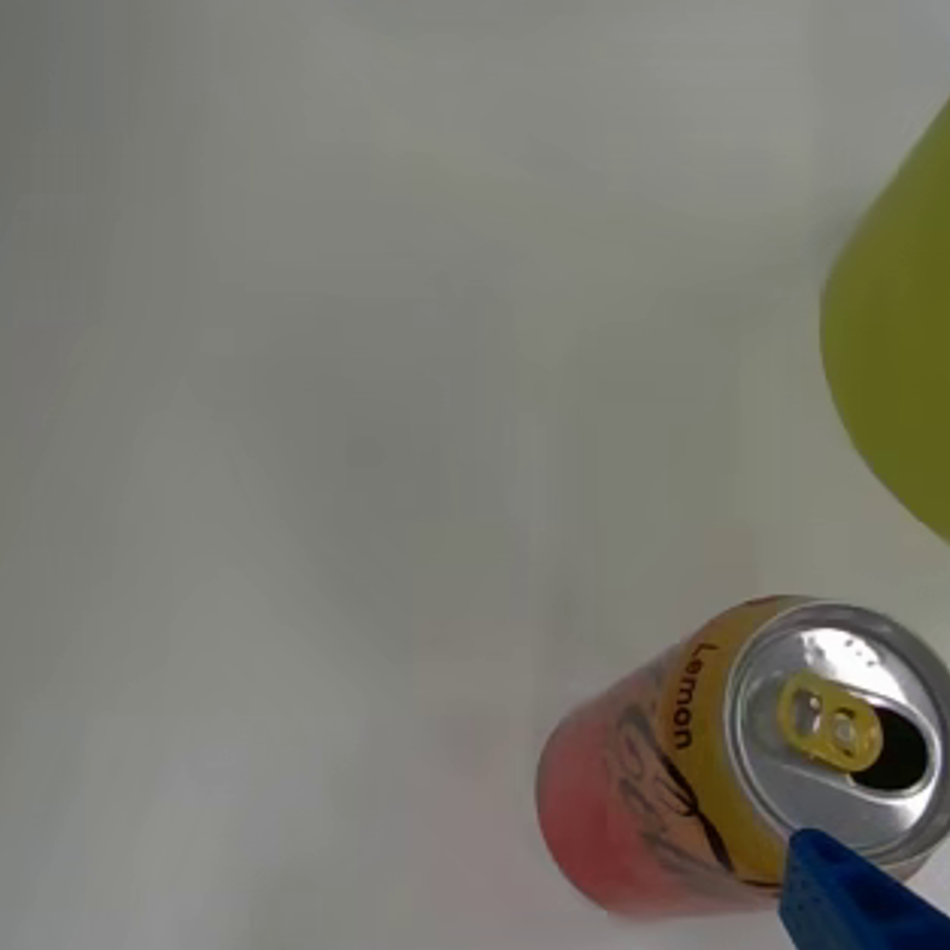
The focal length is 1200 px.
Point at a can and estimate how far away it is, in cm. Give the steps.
Position in the image: (702, 766)
Edges: (727, 610), (776, 897)
Span in the image = sqrt((776 - 727)^2 + (897 - 610)^2) = 291 px
Real span: about 5.9 cm
Distance from the camera = focal length * real span / span in the image = 1200 * 5.9 / 291 = 24.3 cm
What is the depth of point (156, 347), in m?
0.38
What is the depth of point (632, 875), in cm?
29.1
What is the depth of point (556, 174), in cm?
43.7
